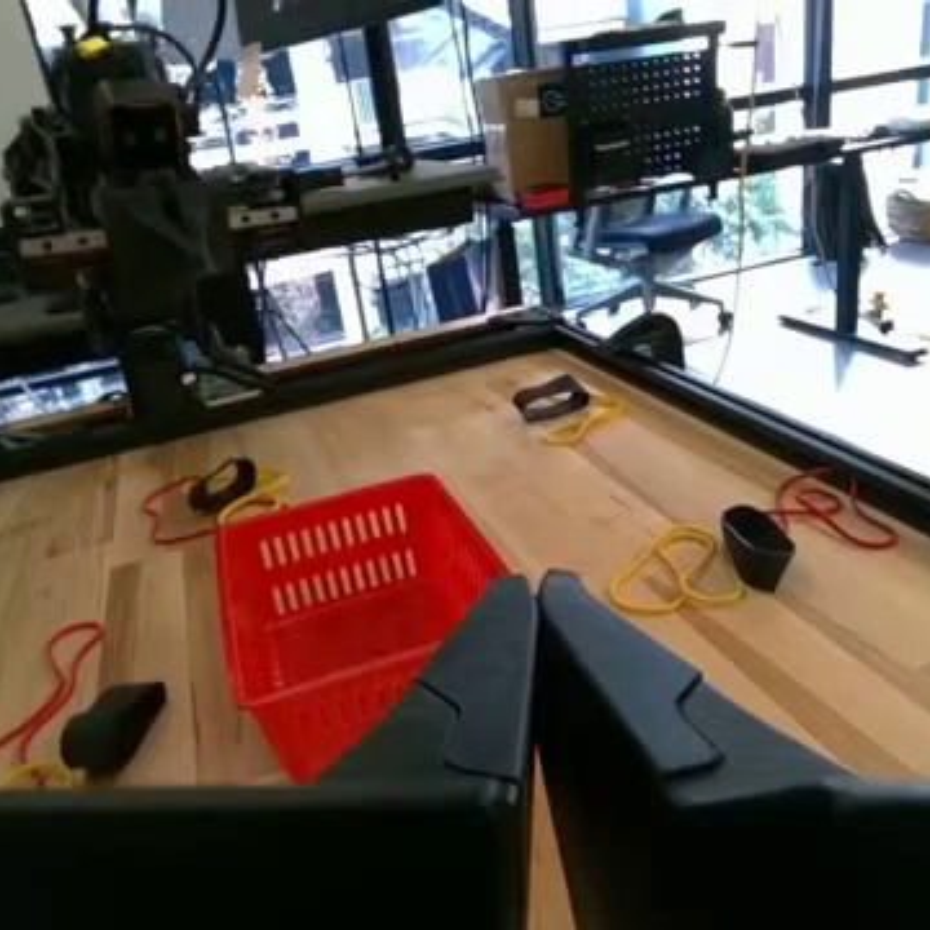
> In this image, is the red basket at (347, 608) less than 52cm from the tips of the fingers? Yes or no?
Yes.
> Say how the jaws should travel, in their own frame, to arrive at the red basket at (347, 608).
7.0cm to the left; 16.1cm down; 28.2cm forward.
